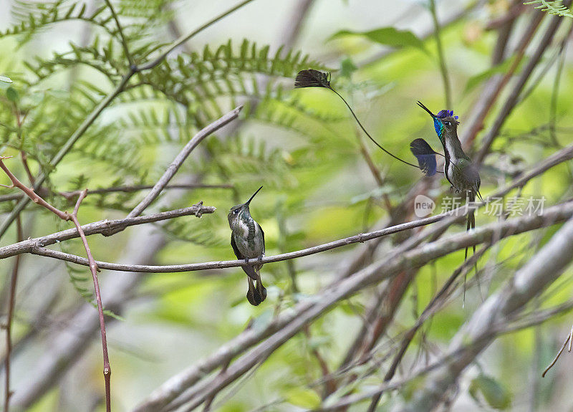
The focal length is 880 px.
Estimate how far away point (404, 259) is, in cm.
78.8
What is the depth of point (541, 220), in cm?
68.6
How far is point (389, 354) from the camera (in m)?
0.846
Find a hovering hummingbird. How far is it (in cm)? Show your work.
Location: (453, 161)
Edges: (418, 101), (475, 271)
Apparent size = √((475 − 418)² + (271 − 101)²) = 179 px
Real size ≈ 12.4 cm
Depth = focal length × real size ÷ apparent size = 880 × 12.4 ÷ 179 = 61.0 cm
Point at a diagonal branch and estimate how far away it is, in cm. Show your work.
Location: (182, 159)
Edges: (127, 216), (239, 106)
Apparent size = √((239 − 127)² + (216 − 106)²) = 157 px
Real size ≈ 12.3 cm
Depth = focal length × real size ÷ apparent size = 880 × 12.3 ÷ 157 = 68.9 cm
